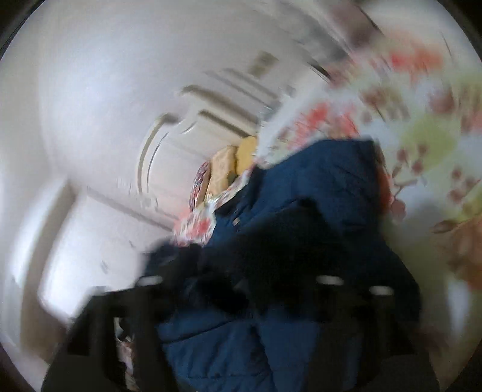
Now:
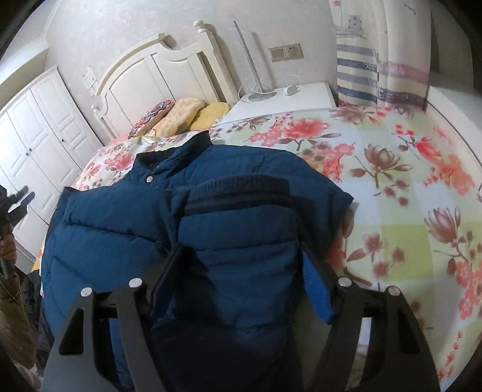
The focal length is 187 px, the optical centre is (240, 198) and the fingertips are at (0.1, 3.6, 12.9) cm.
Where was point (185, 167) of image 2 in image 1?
[259, 197]
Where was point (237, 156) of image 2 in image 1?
[288, 165]
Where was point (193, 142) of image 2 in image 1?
[253, 178]
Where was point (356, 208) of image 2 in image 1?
[378, 141]
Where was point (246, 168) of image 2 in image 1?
[299, 168]
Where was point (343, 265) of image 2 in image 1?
[392, 182]
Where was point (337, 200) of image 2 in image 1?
[363, 146]
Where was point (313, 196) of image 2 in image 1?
[346, 156]
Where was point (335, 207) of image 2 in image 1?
[364, 151]
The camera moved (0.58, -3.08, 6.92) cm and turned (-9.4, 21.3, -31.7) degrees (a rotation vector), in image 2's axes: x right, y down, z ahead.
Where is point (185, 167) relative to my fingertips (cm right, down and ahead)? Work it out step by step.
Same point in image 1: (259, 197)
Lens distortion: too large to triangulate
Depth ~ 28.0 cm
Right of the camera ~ -8.5 cm
Down from the camera ~ -4.8 cm
Offset = (right, down, depth) - fingertips = (-8.5, -4.8, 28.0) - (0.1, 3.6, 12.9) = (-8.6, -8.4, 15.1) cm
Between the fingers? no
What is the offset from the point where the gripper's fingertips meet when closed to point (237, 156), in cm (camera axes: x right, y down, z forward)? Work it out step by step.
Same point in image 1: (288, 165)
Lens distortion: too large to triangulate
Depth ~ 24.8 cm
Right of the camera = (x - centre x) * depth / focal length = (237 - 240) * 24.8 / 187 = -0.4 cm
Down from the camera = (y - centre y) * depth / focal length = (156 - 198) * 24.8 / 187 = -5.6 cm
Offset = (right, down, depth) - fingertips = (-0.4, -5.6, 24.8) - (0.1, 3.6, 12.9) = (-0.5, -9.2, 11.9) cm
Between the fingers? no
